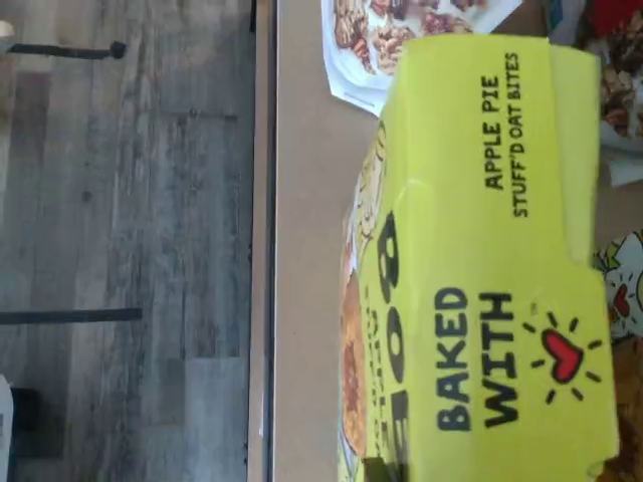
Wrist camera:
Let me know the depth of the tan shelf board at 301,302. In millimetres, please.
It's 279 mm away.

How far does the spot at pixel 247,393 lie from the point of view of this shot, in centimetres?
Looks like 95.2 cm.

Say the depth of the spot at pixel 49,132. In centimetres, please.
I'd say 101.5 cm.

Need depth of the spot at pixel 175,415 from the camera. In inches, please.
It's about 36.6 in away.

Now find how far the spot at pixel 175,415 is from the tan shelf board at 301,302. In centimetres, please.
Somewhere around 72.4 cm.

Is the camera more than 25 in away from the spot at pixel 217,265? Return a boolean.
True

